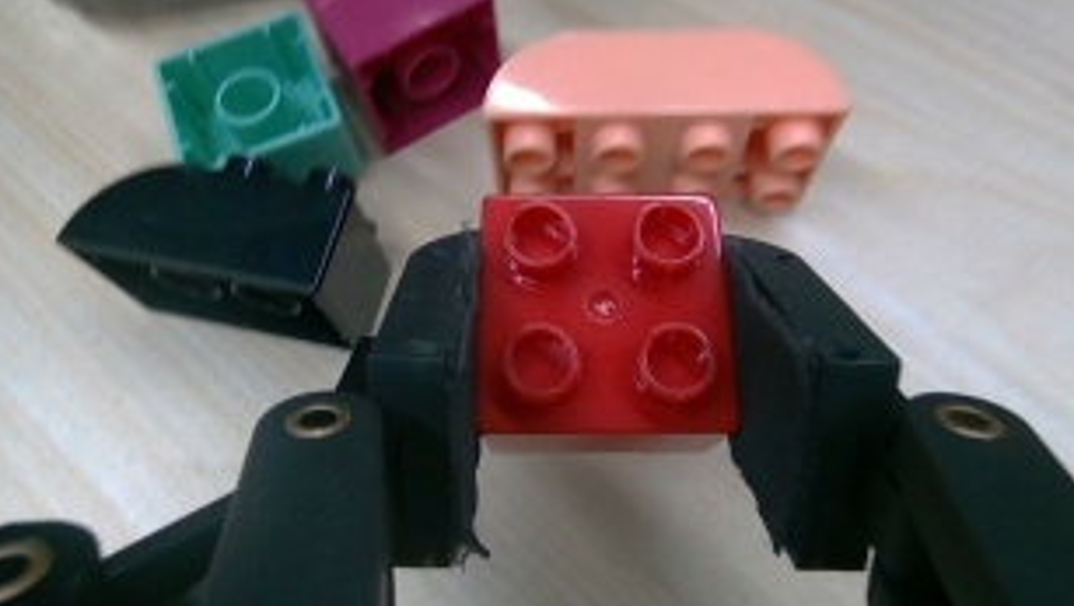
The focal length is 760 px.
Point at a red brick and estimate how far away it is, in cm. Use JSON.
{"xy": [603, 320], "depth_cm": 9.5}
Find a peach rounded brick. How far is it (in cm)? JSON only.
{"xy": [669, 106], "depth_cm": 13.3}
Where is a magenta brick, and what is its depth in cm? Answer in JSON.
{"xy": [404, 43], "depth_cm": 14.5}
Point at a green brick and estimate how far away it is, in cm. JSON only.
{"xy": [253, 103], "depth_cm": 15.7}
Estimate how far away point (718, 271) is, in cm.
9.7
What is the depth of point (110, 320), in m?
0.155
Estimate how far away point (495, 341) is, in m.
0.094
